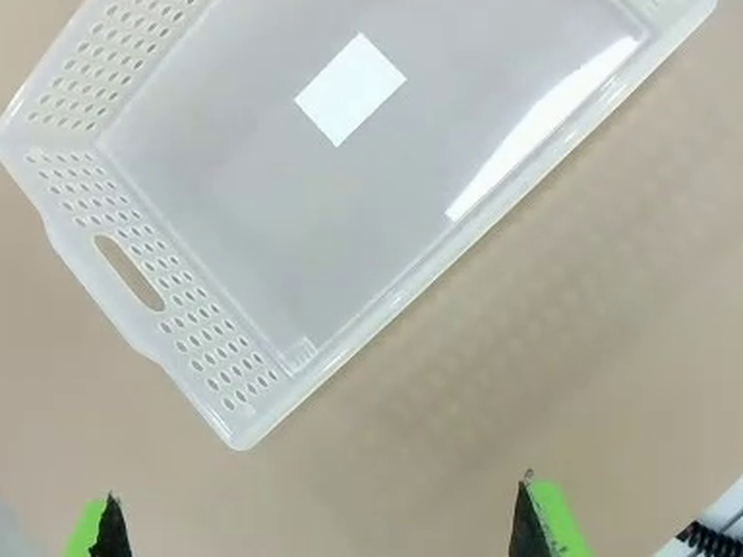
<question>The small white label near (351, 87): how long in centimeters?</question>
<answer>5.1 centimetres.</answer>
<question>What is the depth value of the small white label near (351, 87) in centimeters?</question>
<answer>34.6 centimetres.</answer>
